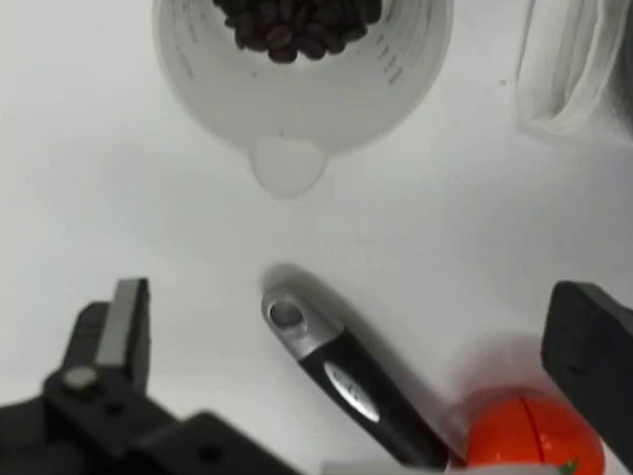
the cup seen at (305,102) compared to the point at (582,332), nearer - the point at (582,332)
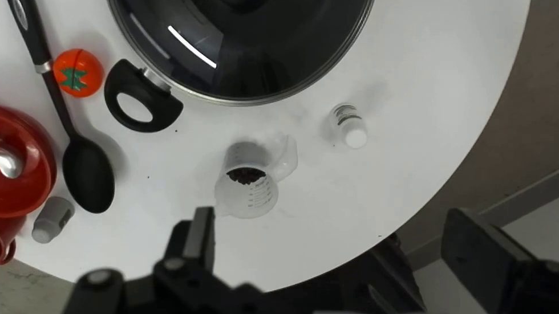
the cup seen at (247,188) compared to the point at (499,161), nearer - the cup seen at (247,188)
